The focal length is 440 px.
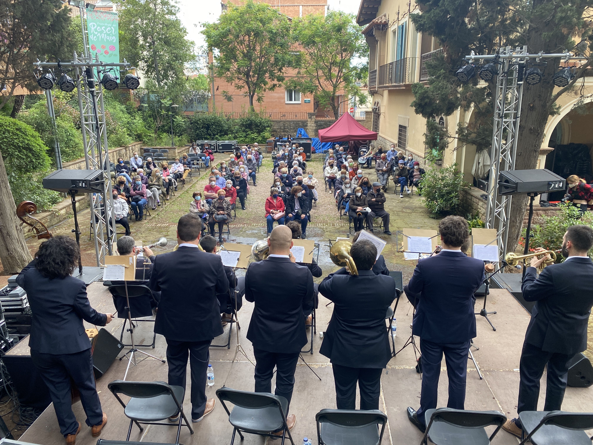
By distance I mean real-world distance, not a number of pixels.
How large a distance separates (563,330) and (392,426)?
165 cm

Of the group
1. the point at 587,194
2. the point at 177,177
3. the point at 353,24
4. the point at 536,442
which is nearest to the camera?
the point at 536,442

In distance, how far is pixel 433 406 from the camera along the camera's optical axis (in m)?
3.67

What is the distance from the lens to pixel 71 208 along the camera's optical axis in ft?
42.9

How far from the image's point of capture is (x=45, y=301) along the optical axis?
11.1 feet

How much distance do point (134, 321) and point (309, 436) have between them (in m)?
3.07

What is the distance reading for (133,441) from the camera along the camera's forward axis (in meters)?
3.09

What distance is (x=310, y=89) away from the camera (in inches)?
1247

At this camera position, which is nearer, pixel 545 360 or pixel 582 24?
pixel 545 360

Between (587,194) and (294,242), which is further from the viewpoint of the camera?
(587,194)

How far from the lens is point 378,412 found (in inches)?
116

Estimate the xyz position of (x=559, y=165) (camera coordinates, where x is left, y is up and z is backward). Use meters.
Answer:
(-9.05, 1.97, -15.11)

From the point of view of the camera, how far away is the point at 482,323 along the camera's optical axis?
5.77 metres

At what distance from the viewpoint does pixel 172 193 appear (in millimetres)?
16094

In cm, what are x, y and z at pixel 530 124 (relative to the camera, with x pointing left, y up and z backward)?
(-500, 209, -936)

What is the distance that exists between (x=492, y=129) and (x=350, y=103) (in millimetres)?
33347

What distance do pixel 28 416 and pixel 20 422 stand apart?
0.26 feet

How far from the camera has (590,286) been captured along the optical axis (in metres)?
3.33

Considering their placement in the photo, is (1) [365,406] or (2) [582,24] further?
(2) [582,24]

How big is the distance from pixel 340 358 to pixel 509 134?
20.8ft

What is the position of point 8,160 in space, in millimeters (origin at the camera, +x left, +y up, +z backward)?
(6989, 1502, -10656)

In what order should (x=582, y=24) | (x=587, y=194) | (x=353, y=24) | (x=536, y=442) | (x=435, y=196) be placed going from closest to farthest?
(x=536, y=442), (x=582, y=24), (x=587, y=194), (x=435, y=196), (x=353, y=24)

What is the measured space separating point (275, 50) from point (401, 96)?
1331 cm
